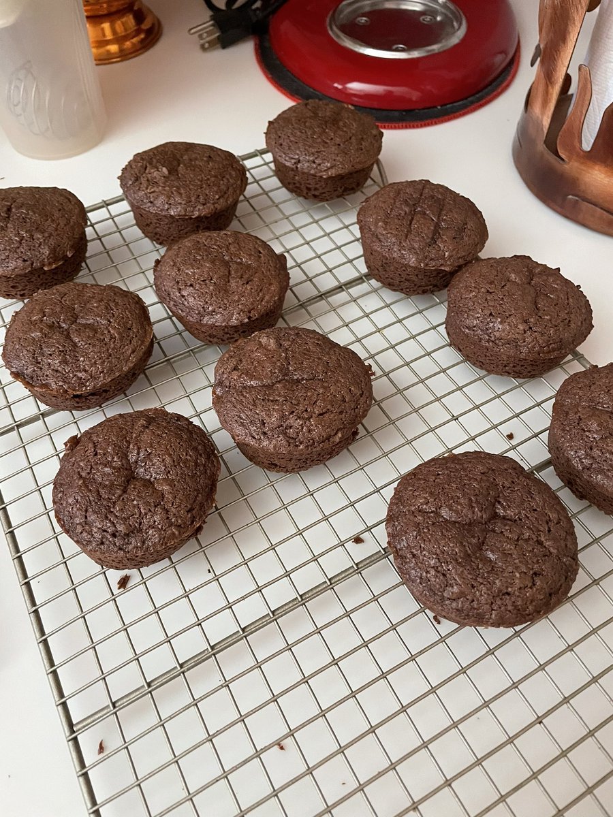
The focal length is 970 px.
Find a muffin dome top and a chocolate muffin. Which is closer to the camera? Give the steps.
Muffin dome top: pixel (183, 180), depth ~ 49.1 cm
Chocolate muffin: pixel (482, 540), depth ~ 38.8 cm
Compare the depths: 38.8 < 49.1
Closer: chocolate muffin
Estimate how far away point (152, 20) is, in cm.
63.0
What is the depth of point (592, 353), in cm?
47.2
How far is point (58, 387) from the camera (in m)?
0.43
